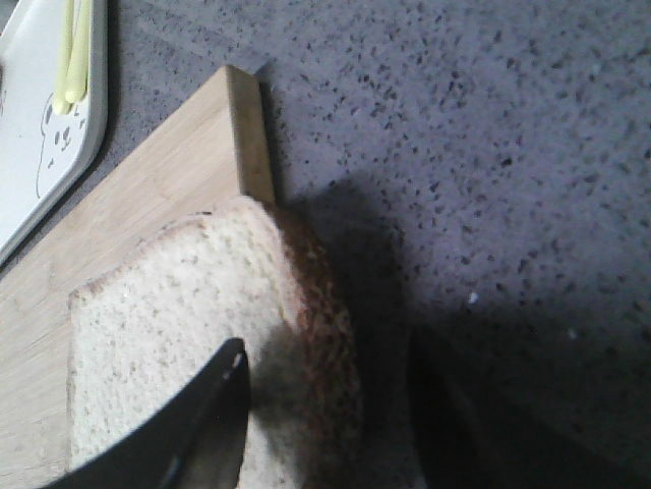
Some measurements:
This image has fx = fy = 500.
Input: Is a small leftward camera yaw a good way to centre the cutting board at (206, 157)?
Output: yes
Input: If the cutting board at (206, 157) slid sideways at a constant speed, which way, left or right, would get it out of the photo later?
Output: right
